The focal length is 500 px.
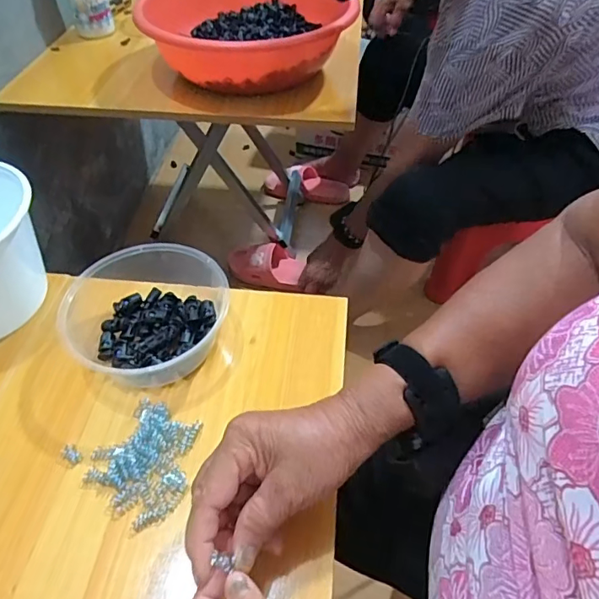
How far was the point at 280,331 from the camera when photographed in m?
0.480

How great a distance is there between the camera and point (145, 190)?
4.478 feet

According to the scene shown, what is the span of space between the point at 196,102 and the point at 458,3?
39.8 cm

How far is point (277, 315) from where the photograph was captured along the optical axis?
491mm

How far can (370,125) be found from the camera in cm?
132.3

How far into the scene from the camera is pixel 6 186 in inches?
17.58

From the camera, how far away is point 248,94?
757 millimetres

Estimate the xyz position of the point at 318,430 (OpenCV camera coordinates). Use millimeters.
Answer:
(12, 81, 318)

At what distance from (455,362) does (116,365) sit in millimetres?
290

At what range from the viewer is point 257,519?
31.0 cm

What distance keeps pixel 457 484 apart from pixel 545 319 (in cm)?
12.6

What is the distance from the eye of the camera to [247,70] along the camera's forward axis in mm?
702

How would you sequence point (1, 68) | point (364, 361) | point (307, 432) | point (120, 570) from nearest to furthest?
point (307, 432)
point (120, 570)
point (1, 68)
point (364, 361)

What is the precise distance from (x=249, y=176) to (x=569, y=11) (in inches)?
38.72

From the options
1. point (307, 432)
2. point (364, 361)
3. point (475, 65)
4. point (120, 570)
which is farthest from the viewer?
point (364, 361)

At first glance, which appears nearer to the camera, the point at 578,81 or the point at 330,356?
the point at 330,356

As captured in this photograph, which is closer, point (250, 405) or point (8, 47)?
point (250, 405)

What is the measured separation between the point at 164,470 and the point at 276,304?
186 millimetres

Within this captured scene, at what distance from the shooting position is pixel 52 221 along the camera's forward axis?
3.226 feet

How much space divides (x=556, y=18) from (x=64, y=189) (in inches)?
36.37

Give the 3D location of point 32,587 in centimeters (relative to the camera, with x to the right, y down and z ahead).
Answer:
(-18.2, 19.5, 34.6)

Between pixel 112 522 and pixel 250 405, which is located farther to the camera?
pixel 250 405

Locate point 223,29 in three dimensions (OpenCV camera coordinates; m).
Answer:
(-0.133, -0.470, 0.836)
